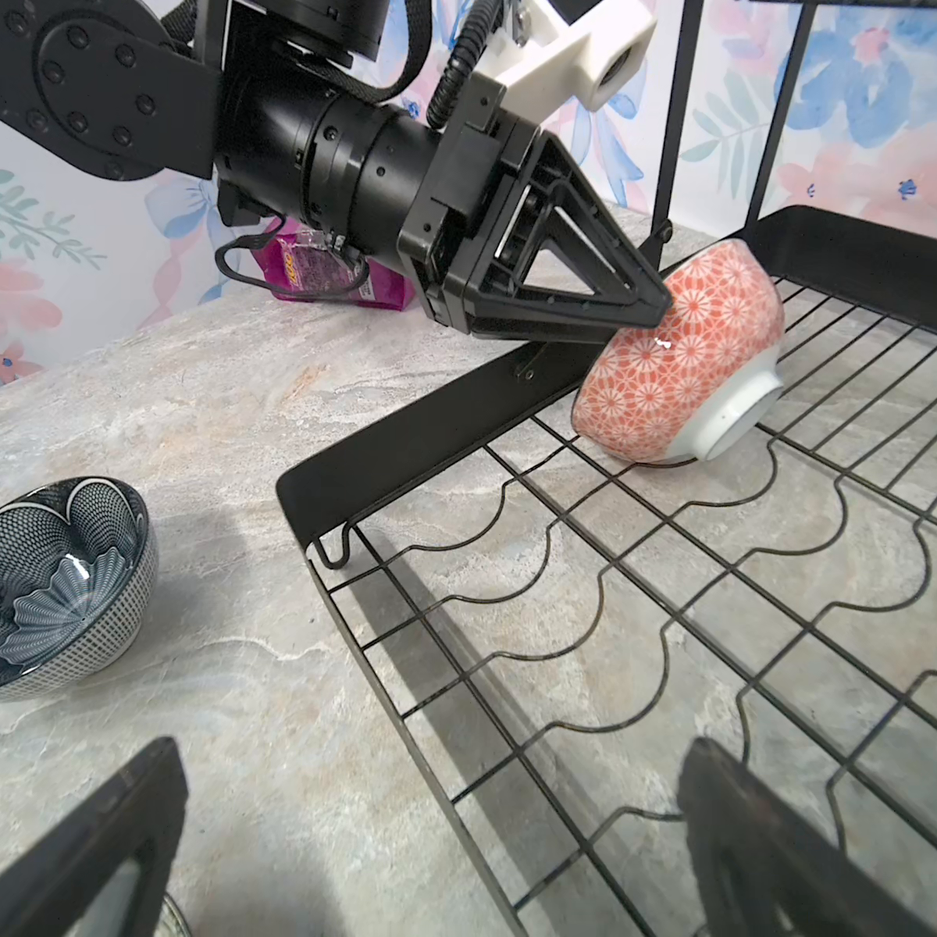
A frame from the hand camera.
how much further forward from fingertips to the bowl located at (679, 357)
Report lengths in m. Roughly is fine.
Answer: 0.17 metres
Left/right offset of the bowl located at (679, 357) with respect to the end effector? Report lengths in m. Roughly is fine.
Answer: right: 0.11 metres
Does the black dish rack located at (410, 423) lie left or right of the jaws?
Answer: left
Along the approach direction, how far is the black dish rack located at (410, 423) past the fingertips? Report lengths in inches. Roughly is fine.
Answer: 8 inches
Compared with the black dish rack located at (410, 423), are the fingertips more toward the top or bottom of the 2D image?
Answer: bottom
